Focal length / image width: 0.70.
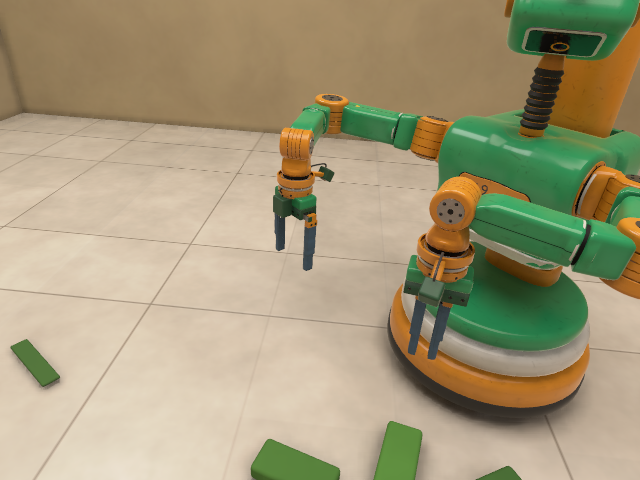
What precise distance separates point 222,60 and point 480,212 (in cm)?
208.0

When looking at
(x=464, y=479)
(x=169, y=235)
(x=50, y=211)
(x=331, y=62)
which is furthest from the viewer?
(x=331, y=62)

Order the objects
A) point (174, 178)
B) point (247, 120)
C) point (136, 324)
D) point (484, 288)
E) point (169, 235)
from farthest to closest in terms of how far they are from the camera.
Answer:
point (247, 120) → point (174, 178) → point (169, 235) → point (136, 324) → point (484, 288)

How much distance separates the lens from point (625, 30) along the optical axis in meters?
0.58

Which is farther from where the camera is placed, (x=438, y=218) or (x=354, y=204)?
(x=354, y=204)

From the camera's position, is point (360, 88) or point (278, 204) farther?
point (360, 88)

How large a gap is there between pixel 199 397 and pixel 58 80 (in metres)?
2.21

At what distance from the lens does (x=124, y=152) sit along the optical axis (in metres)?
2.05

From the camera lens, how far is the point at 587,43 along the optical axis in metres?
0.61

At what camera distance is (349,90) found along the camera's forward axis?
2285mm

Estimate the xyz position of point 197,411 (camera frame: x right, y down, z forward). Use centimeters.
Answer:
(-23.5, 32.9, 86.4)

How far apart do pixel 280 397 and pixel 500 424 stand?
434mm

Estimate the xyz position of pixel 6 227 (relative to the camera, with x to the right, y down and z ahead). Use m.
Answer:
(-0.985, -0.039, 1.415)

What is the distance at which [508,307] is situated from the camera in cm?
87.5

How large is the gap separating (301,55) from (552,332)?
6.048ft

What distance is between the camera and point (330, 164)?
2.07 meters

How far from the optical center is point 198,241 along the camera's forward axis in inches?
55.47

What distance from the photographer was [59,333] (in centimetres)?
102.4

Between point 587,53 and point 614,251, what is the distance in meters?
0.34

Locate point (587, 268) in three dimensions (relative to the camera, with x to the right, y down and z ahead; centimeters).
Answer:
(28.0, 3.0, 47.1)

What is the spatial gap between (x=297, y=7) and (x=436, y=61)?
0.71 metres

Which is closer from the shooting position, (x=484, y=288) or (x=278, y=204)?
(x=278, y=204)

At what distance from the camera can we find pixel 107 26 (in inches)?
87.84
